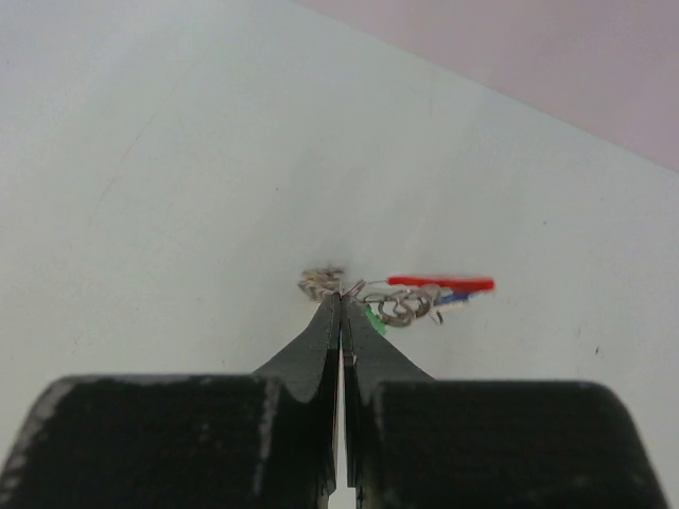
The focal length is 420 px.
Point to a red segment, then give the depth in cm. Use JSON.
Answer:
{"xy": [440, 282], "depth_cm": 39.9}

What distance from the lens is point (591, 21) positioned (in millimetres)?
388

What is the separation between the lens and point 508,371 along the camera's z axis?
1.231ft

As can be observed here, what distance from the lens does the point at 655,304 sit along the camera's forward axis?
41.0 cm

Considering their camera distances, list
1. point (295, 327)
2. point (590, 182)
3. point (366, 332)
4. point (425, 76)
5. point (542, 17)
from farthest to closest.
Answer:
point (425, 76) → point (590, 182) → point (542, 17) → point (295, 327) → point (366, 332)

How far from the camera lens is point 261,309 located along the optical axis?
379 mm

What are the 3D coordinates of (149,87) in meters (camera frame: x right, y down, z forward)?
(-0.217, -0.189, 0.457)

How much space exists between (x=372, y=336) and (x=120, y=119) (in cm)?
45.0

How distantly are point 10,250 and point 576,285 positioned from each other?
21.48 inches

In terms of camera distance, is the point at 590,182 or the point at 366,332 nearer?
the point at 366,332

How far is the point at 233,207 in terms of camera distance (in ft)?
1.361

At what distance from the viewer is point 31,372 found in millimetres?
346

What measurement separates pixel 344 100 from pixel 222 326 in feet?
0.923

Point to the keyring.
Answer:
[408,302]

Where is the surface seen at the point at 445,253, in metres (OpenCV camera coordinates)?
(0.100, -0.003, 0.412)

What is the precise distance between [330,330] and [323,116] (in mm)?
394

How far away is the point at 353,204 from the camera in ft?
1.393

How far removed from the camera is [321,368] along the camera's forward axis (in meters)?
0.084

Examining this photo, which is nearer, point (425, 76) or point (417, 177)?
point (417, 177)
